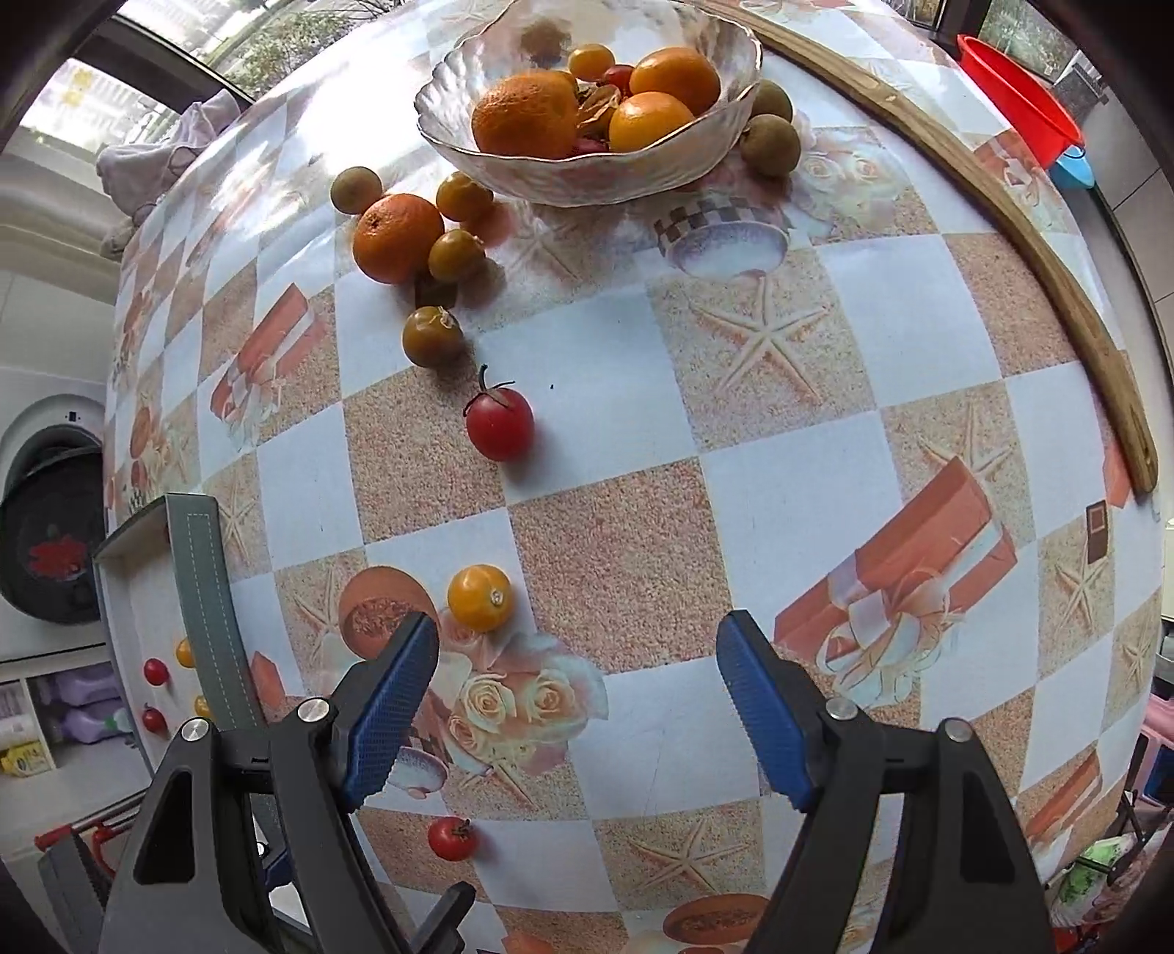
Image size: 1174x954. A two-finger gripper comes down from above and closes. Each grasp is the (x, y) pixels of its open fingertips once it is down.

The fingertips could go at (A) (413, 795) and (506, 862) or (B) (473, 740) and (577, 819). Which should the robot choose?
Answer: A

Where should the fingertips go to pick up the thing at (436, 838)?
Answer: [[418, 801], [500, 857]]

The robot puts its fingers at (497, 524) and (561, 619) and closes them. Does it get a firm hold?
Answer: No

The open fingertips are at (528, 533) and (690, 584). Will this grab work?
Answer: No

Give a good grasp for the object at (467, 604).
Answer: [[463, 535], [515, 652]]

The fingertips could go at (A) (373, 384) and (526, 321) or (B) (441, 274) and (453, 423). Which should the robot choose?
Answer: A

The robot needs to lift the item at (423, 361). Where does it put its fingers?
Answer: [[403, 386], [484, 303]]

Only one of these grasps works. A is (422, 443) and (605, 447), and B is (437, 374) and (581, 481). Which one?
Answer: A

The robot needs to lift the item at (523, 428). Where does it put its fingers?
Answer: [[464, 473], [543, 371]]

